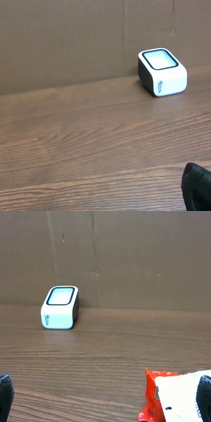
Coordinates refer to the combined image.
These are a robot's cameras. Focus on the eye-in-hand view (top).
Determine if the scanner at (161,71) is positioned left of the end effector.
A. Yes B. No
Answer: B.
Please report the distance between the lens and the scanner at (161,71).
A. 459 mm B. 866 mm
Answer: A.
